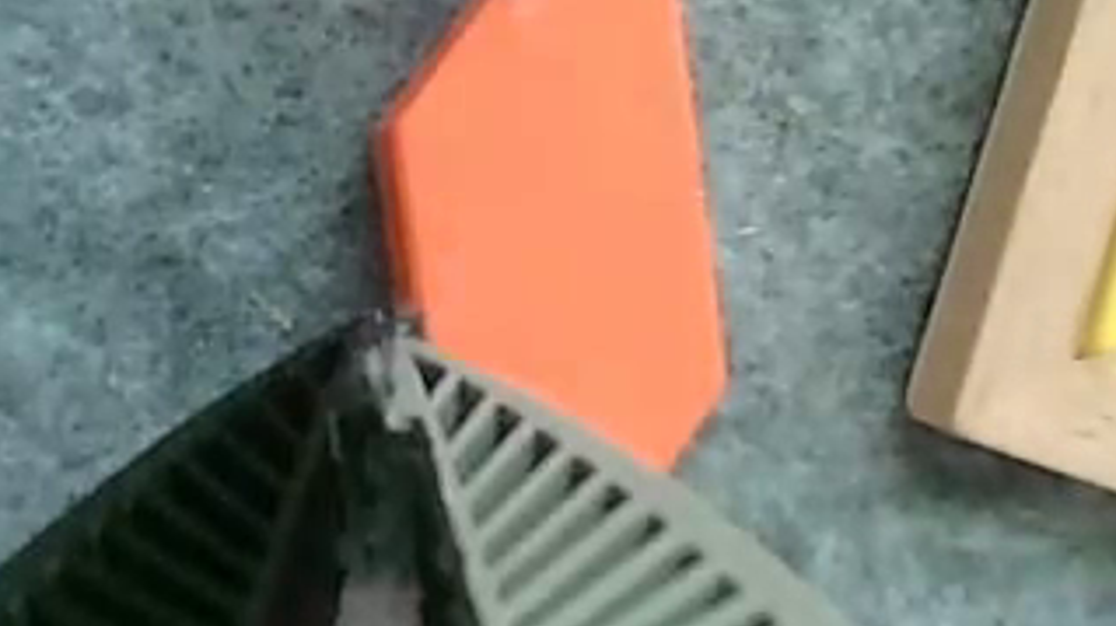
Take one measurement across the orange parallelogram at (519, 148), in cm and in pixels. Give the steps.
Real size ≈ 2.6 cm
Edge pixels: (376, 165), (699, 127)
Size in pixels = √((699 − 376)² + (165 − 127)²) = 325 px
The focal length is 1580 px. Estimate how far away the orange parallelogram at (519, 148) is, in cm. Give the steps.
Depth = focal length × real size ÷ size in pixels = 1580 × 2.6 ÷ 325 = 12.6 cm
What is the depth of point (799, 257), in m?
0.137
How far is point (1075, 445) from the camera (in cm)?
13.3
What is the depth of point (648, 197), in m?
0.124
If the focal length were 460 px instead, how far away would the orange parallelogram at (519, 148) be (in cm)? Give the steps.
Depth = focal length × real size ÷ size in pixels = 460 × 2.6 ÷ 325 = 3.7 cm
